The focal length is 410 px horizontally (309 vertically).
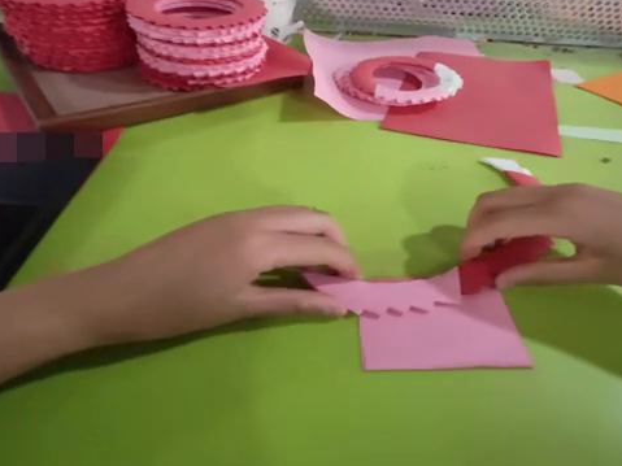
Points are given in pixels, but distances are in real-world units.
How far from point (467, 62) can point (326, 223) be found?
361 millimetres

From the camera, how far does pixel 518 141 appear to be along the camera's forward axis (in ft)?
1.034

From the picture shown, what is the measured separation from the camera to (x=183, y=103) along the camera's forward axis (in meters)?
0.344

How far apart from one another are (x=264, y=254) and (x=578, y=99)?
0.383 m

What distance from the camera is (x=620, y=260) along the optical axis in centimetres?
17.1

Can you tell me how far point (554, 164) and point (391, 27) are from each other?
1.201ft

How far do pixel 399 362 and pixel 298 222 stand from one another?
0.304 ft

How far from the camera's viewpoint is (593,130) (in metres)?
0.326

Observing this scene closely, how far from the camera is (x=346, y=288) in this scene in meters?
0.218

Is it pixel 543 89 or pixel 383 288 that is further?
pixel 543 89

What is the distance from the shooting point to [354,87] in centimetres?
35.8

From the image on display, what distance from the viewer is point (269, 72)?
14.63 inches

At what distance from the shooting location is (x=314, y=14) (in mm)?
491

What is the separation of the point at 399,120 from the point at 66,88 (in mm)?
299

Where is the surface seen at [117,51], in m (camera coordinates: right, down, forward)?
(-0.180, -0.222, 0.367)

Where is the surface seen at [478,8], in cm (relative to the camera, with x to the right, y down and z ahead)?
(22.5, -39.8, 46.7)

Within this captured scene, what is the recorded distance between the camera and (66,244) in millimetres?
256

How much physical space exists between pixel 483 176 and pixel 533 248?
0.285 ft

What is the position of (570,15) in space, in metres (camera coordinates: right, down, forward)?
(0.353, -0.387, 0.458)
